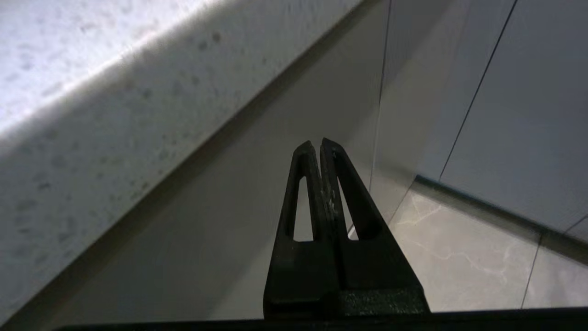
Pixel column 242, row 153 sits 6.2 in from the camera.
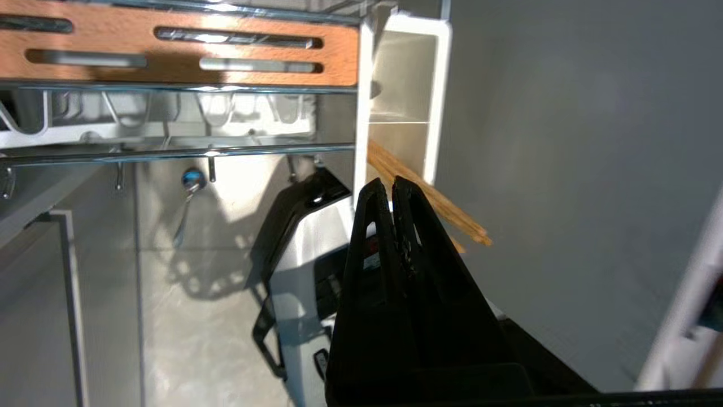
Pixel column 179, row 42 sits 7.9 in from the camera.
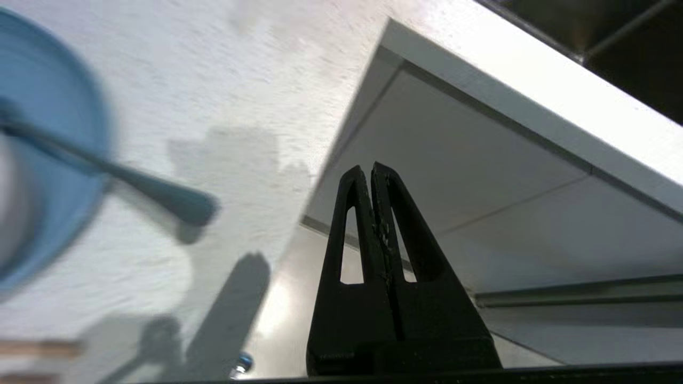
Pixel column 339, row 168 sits 28.7 in from the camera.
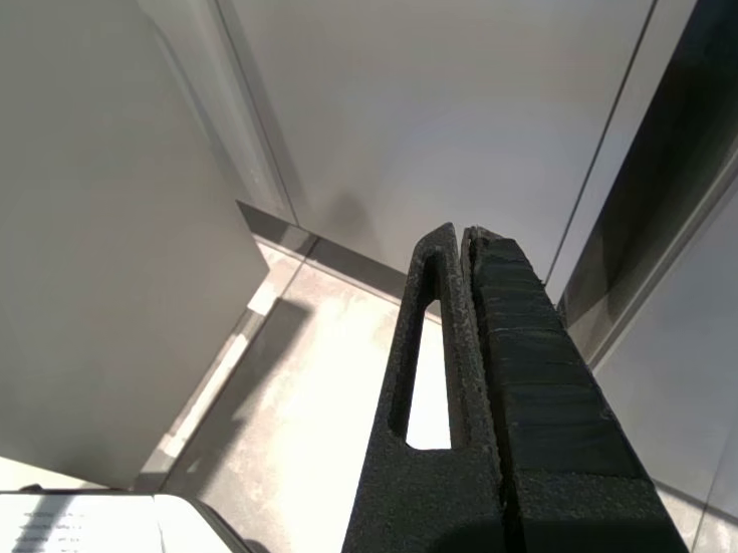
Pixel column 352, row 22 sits 18.4 in from the camera.
